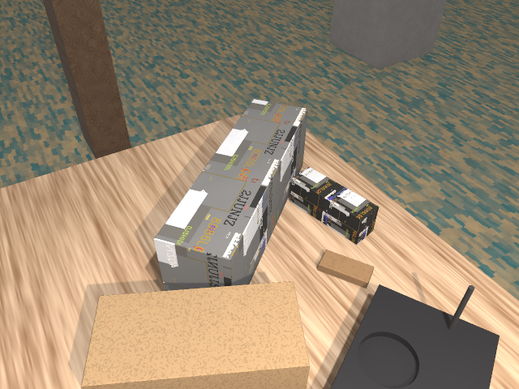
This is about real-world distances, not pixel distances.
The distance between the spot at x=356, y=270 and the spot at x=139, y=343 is 230 millimeters.
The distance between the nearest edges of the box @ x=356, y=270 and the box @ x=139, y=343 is 76 millimeters.
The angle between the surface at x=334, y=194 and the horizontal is 0 degrees.
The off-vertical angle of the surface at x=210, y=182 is 90 degrees.
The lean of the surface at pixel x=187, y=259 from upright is 0 degrees.
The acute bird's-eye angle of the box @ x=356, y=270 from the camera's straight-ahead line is 64 degrees.
